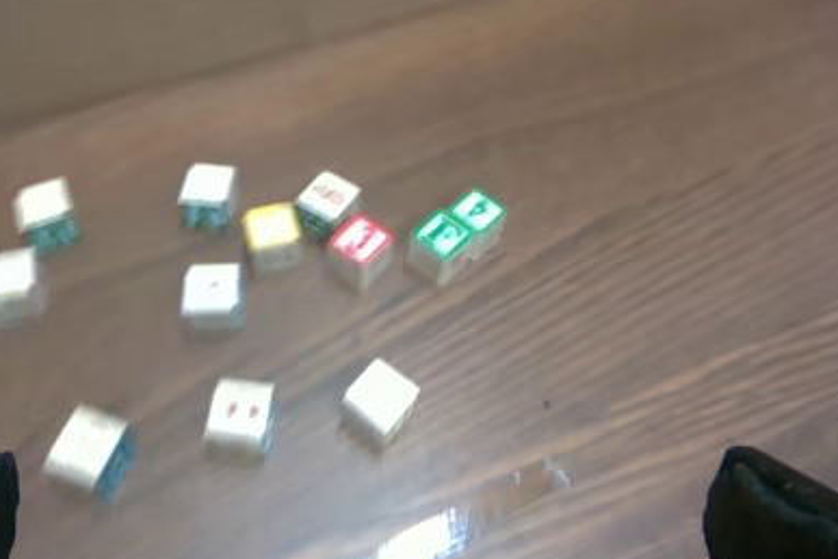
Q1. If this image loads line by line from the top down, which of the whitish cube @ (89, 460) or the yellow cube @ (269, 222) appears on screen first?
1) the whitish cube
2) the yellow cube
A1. 2) the yellow cube

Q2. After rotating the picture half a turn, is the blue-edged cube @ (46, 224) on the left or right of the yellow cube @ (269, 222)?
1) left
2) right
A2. 2) right

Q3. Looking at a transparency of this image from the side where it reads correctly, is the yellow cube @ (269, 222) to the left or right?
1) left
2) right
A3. 1) left

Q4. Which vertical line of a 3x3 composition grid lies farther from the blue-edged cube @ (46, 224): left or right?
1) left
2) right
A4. 2) right

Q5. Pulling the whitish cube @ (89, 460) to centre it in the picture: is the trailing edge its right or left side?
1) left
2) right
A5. 1) left

